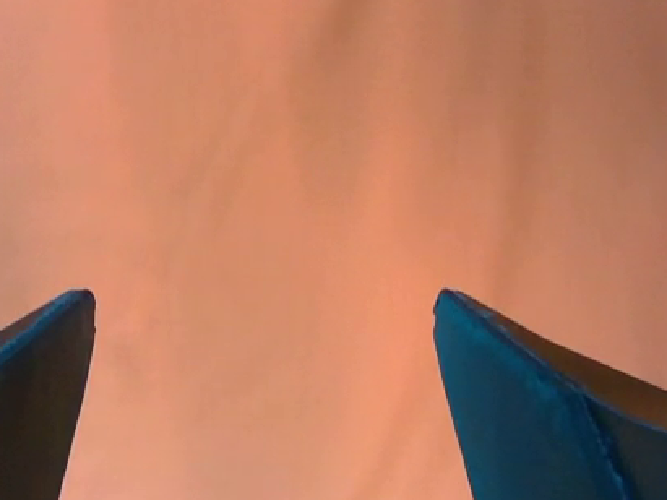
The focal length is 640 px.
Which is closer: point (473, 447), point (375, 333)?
Point (473, 447), it seems.

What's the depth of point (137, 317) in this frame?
Estimated at 32.7 centimeters.

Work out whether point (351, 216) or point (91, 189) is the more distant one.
point (91, 189)

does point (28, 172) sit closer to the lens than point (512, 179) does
no

